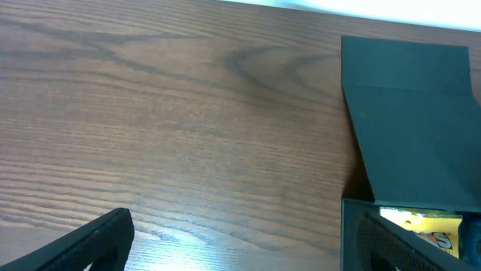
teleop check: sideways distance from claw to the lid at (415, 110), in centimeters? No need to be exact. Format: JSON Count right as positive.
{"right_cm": 24}
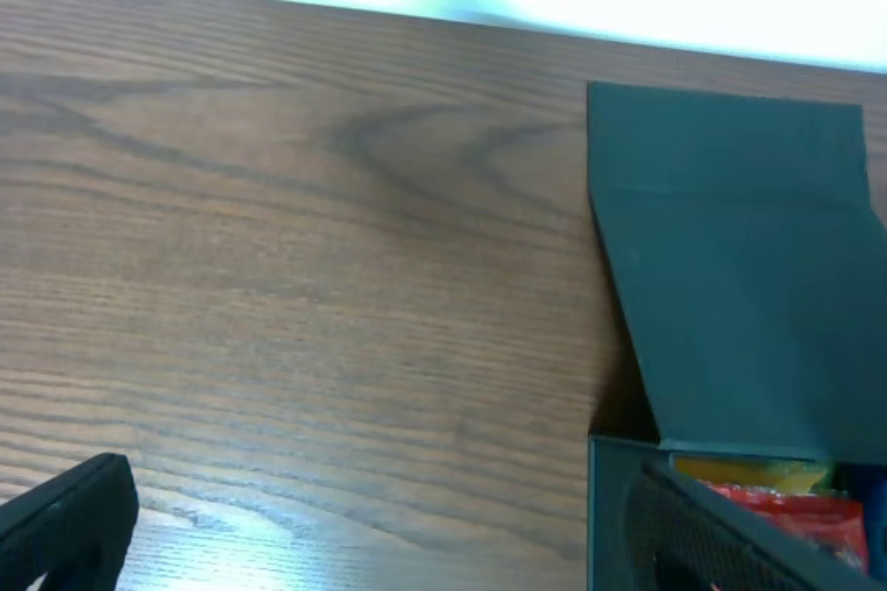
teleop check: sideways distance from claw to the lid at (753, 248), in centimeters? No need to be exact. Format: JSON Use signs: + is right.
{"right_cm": 24}
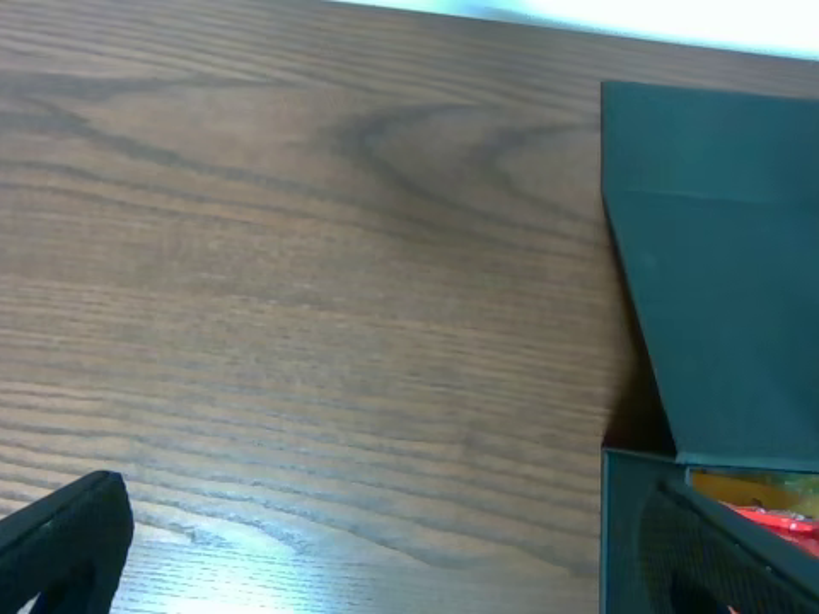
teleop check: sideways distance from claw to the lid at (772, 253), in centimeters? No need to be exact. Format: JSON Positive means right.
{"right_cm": 24}
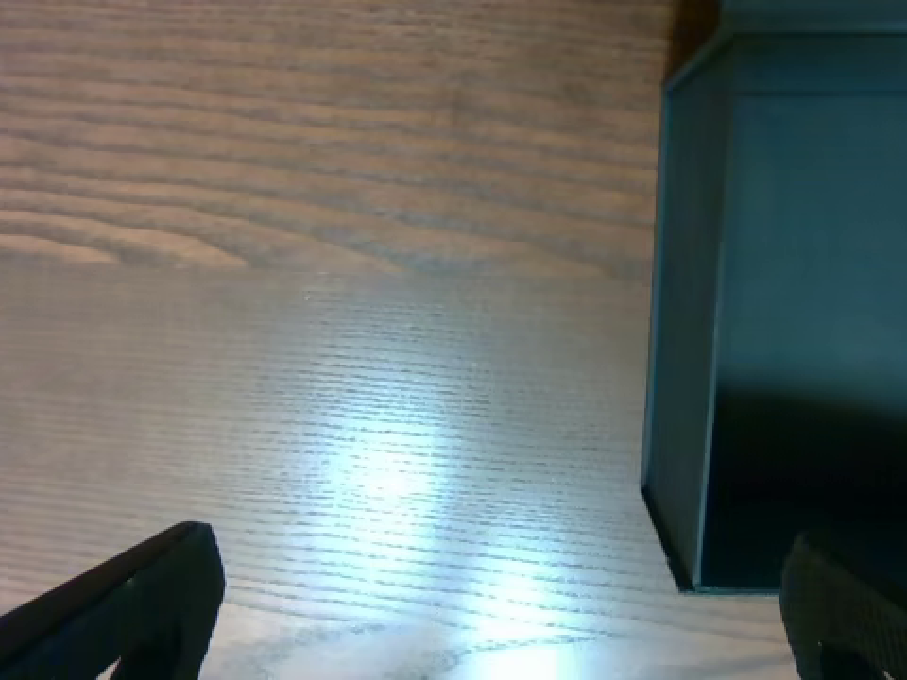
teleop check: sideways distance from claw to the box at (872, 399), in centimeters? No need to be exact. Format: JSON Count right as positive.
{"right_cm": 17}
